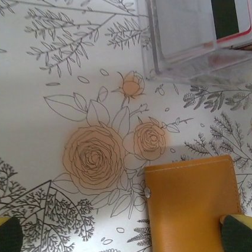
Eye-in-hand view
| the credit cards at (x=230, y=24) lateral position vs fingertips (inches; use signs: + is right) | +3 |
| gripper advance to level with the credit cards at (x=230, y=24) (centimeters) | 9 |
